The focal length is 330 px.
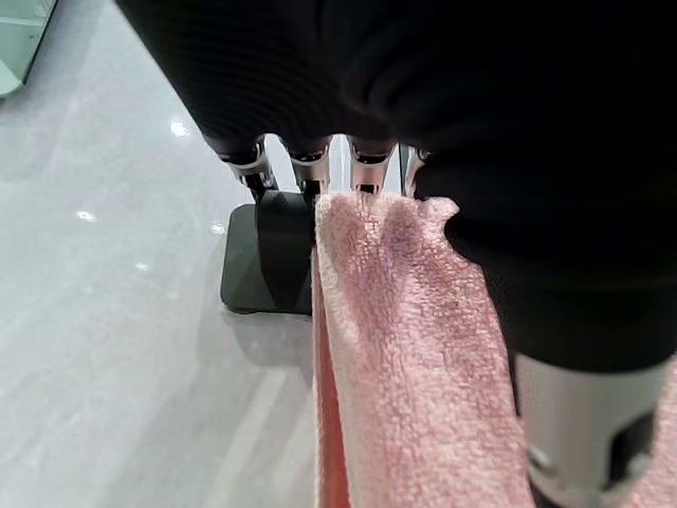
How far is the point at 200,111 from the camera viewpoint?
0.083 meters

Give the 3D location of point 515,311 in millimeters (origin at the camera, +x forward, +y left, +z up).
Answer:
(61, -32, -7)

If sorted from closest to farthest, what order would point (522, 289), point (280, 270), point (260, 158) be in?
1. point (522, 289)
2. point (260, 158)
3. point (280, 270)

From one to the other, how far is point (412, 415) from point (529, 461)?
0.190ft

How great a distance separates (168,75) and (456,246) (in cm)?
7.7

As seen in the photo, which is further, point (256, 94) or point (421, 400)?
point (421, 400)

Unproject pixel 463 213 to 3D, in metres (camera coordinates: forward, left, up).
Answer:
(0.064, -0.023, 0.012)

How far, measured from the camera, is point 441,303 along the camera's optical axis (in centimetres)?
14.5

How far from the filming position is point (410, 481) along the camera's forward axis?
0.119 metres

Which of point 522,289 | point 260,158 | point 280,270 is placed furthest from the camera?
point 280,270

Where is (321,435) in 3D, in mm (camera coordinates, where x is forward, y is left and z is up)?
(148, 11, -73)

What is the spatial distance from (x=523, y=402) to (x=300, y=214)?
0.107 meters

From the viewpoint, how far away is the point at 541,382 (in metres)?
0.062

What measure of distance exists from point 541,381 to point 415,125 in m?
0.053

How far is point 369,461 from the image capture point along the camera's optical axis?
12.1 cm

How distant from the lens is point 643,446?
6.3 centimetres

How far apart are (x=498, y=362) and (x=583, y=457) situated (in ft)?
0.261

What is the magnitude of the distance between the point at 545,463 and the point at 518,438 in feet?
0.227

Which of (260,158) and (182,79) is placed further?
(260,158)

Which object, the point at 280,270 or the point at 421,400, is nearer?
the point at 421,400

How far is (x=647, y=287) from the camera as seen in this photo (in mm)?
47

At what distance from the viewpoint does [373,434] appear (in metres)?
0.123

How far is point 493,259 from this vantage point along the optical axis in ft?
0.194
